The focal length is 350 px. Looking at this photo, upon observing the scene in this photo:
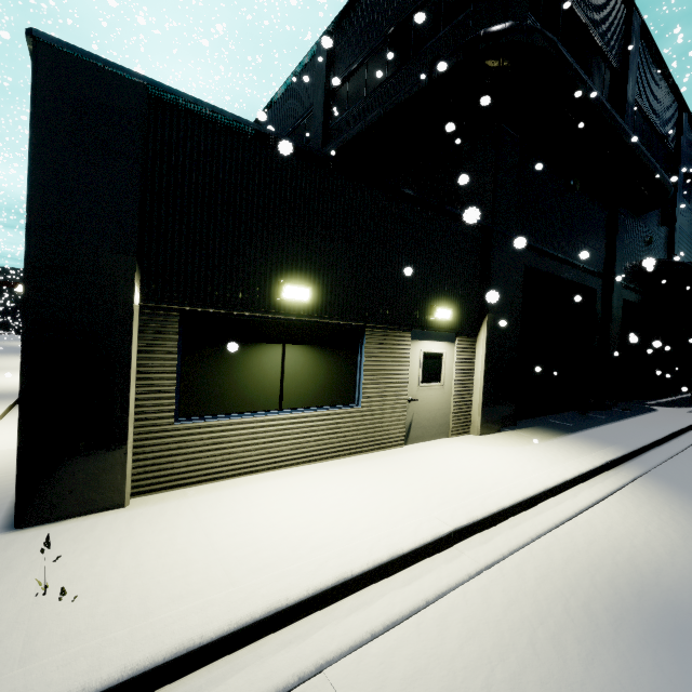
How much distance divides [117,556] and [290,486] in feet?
7.01

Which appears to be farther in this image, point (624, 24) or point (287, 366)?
point (624, 24)

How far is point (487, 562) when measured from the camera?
3701 millimetres

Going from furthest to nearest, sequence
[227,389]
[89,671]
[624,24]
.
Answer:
[624,24] → [227,389] → [89,671]

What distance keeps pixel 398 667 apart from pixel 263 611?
1.06 m

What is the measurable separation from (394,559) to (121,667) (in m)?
2.26

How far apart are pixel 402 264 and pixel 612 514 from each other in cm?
525

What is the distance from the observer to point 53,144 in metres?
3.50

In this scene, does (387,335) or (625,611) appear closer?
(625,611)

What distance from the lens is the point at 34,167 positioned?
3422 mm

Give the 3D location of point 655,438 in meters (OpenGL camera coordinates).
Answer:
(7.95, -2.37, -8.88)

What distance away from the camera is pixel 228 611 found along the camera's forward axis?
8.42 feet

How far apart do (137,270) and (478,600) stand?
494 centimetres

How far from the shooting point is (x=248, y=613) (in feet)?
8.37

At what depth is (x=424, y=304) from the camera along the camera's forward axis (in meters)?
7.16

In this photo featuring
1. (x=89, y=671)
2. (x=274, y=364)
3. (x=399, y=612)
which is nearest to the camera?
(x=89, y=671)

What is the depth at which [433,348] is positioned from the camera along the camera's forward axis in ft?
24.5

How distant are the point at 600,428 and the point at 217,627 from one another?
11.0m

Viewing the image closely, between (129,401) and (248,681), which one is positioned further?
(129,401)

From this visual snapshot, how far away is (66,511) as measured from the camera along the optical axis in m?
3.71

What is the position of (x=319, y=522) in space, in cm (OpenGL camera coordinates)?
(-30, -200, -392)

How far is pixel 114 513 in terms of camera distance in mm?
3893

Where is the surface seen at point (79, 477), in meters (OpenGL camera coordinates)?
(-2.89, -1.43, -3.76)
